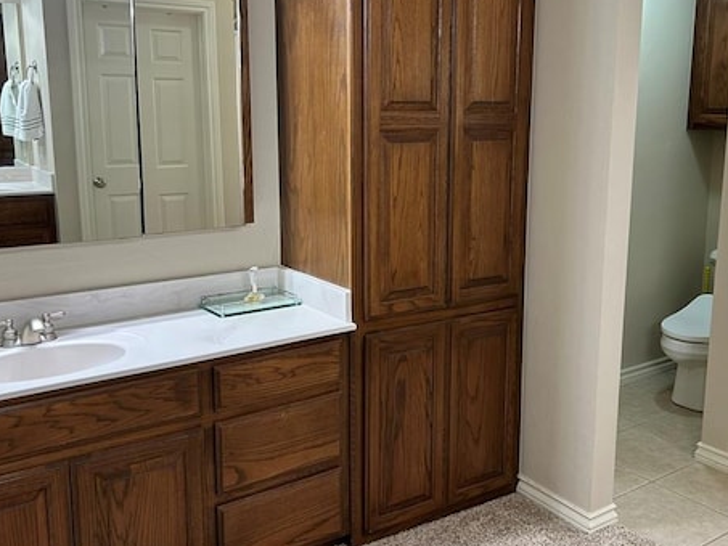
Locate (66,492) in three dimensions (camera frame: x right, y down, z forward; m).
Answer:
(-0.76, 0.56, 2.06)

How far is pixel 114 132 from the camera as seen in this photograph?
242 centimetres

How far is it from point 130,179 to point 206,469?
0.93m

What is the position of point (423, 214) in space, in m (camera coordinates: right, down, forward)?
(0.19, -0.19, 2.52)

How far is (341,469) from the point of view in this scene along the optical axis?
2.54 metres

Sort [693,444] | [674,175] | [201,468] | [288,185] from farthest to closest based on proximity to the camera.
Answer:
[674,175], [693,444], [288,185], [201,468]

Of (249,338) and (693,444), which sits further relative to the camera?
(693,444)

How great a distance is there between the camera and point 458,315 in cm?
267

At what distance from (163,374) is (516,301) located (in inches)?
50.4

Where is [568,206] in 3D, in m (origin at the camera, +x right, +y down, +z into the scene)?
(0.69, -0.23, 2.59)

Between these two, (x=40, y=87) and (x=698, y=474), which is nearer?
(x=40, y=87)

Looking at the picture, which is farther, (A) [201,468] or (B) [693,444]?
(B) [693,444]

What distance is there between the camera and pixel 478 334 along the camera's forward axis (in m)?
2.73

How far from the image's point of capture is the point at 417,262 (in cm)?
254

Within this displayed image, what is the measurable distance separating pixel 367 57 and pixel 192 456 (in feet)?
4.15

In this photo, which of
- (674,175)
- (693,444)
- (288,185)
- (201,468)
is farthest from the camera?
(674,175)

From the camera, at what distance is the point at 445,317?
264cm

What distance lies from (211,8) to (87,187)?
2.25ft

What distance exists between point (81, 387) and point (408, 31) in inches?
54.5

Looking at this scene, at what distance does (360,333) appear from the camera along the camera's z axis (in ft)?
8.13

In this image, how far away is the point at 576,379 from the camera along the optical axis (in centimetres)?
267

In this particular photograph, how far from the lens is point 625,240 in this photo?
253 cm

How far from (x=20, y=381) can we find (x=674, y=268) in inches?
131
